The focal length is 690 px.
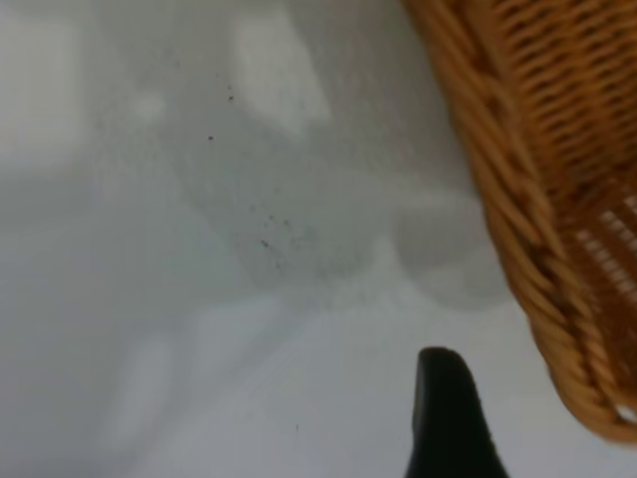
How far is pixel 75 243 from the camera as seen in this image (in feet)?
0.78

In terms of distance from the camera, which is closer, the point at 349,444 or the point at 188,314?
the point at 188,314

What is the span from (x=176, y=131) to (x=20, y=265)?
7.0 cm

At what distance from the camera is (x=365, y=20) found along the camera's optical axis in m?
0.24

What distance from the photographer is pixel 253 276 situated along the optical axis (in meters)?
0.26

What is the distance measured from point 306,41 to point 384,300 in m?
0.10

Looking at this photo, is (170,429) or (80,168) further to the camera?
(170,429)

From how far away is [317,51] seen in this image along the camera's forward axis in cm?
24.0

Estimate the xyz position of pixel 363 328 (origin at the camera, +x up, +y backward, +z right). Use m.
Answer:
(-0.036, -0.272, 0.018)

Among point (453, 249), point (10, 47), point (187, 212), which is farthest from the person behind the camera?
point (453, 249)

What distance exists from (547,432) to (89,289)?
0.672ft

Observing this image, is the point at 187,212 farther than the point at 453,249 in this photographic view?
No

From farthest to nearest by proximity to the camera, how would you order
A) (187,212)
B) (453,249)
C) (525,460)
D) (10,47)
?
(525,460), (453,249), (187,212), (10,47)

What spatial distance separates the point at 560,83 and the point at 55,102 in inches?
6.93

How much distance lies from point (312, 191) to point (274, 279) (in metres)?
0.04

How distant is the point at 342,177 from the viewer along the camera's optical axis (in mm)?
254

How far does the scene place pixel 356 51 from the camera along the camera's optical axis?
243 mm

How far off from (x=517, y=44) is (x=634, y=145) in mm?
63

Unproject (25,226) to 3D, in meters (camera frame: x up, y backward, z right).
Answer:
(0.004, -0.231, -0.098)

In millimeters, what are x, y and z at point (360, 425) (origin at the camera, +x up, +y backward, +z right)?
(-77, -283, 17)

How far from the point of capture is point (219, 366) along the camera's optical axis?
10.27 inches

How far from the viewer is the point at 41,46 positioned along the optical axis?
0.22 meters

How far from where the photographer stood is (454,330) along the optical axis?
0.925 feet
